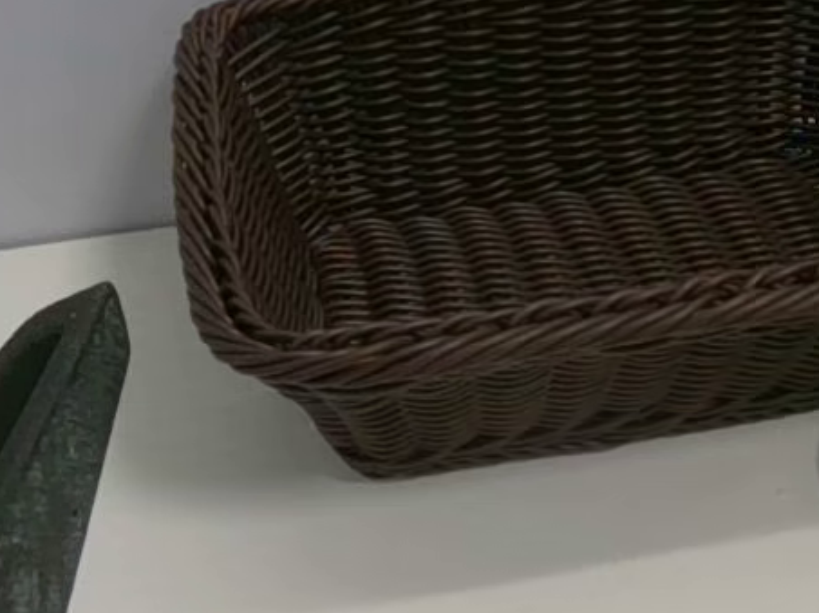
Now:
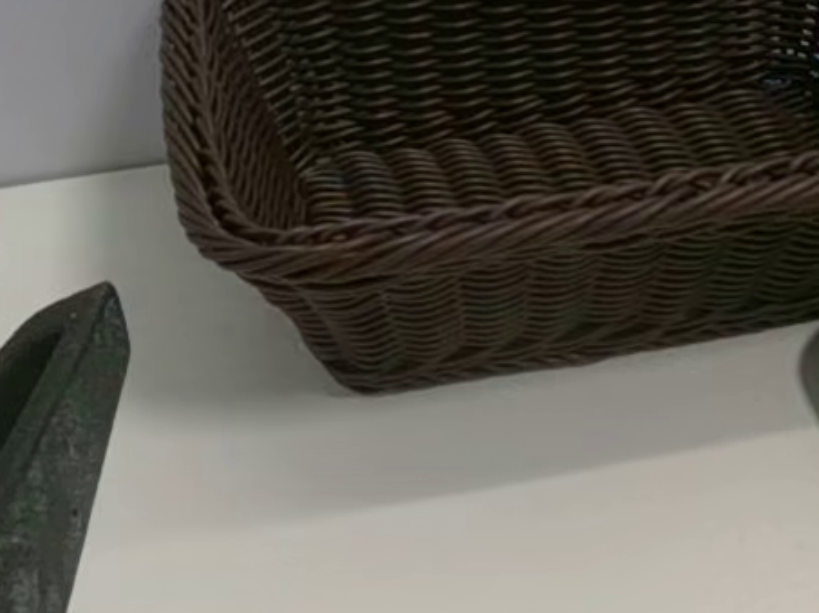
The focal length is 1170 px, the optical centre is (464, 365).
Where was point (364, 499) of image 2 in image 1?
[376, 594]
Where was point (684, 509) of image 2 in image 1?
[704, 609]
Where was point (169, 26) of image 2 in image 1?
[181, 102]
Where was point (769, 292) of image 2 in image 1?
[792, 382]
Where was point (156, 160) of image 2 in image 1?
[164, 223]
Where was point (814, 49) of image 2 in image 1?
out of view
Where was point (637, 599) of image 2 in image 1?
out of view
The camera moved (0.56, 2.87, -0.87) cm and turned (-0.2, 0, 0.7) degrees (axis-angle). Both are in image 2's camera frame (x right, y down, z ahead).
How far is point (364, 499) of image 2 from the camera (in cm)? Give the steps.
In image 1: (376, 594)
Lens distortion: small
With the camera's turn undone = (376, 594) rotated by (0.2, 0, -0.7) degrees = (379, 591)
Parallax in y = 591 - 499 = 92 px
Pixels from centre = 591 - 365 = 226 px
Depth = (focal length * move down - pixels from centre * move ahead) / parallax = (1170 * 2.87 - 226 * (-0.87)) / 92 = (3357.9 - (-196.62)) / 92 = 3554.52 / 92 = 38.6 cm
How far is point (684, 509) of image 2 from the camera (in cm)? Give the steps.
In image 1: (704, 609)
Lens distortion: small
With the camera's turn undone = (704, 609) rotated by (0.2, 0, -0.7) degrees = (707, 602)
Parallax in y = 602 - 509 = 93 px
Pixels from centre = 602 - 365 = 237 px
Depth = (focal length * move down - pixels from centre * move ahead) / parallax = (1170 * 2.87 - 237 * (-0.87)) / 93 = (3357.9 - (-206.19)) / 93 = 3564.09 / 93 = 38.3 cm
